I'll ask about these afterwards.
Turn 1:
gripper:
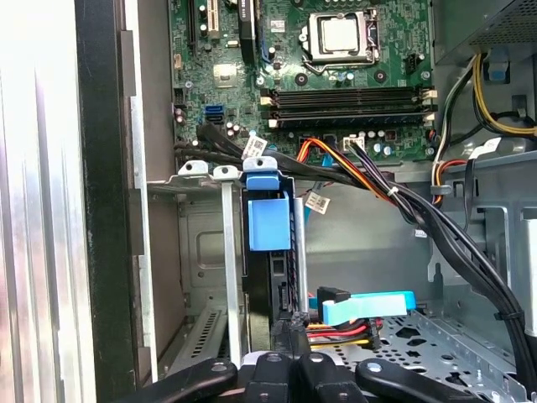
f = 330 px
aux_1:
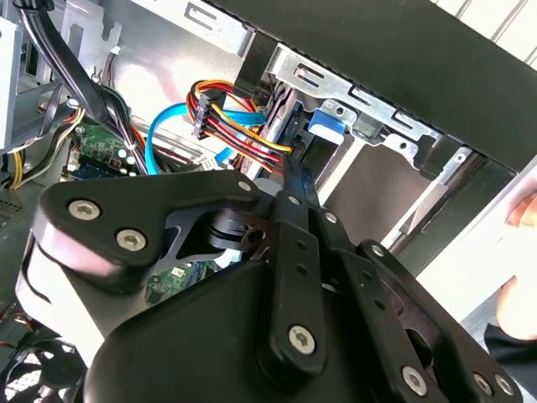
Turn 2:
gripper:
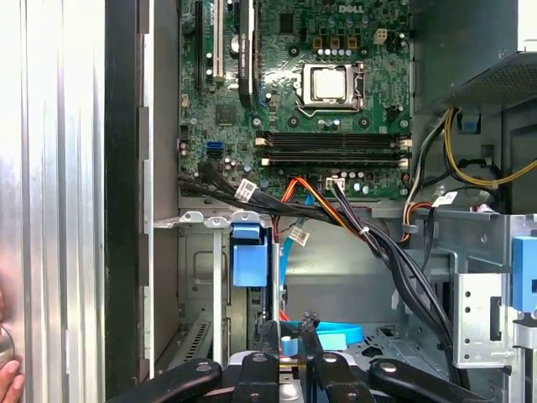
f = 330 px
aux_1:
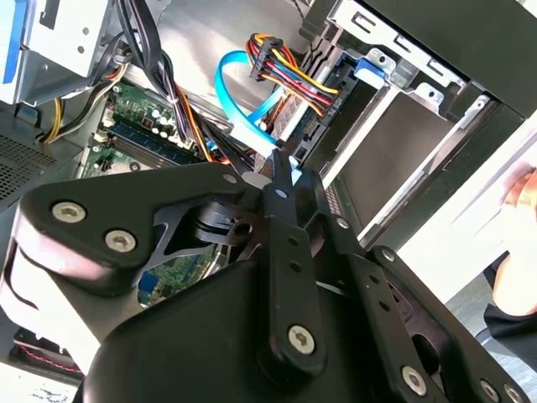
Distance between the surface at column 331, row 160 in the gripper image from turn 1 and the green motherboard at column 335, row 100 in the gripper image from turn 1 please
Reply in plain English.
They're about 0.067 meters apart.
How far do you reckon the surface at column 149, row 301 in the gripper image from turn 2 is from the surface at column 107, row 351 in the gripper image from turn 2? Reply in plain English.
approx 0.037 meters
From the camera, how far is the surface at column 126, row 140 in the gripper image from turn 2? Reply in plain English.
Its depth is about 0.192 meters.
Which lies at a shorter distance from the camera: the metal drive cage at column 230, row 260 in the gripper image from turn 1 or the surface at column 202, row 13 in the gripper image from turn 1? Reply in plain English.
It's the metal drive cage at column 230, row 260 in the gripper image from turn 1.
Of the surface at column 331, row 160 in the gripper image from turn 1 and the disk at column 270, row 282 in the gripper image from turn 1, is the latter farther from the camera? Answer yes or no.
no
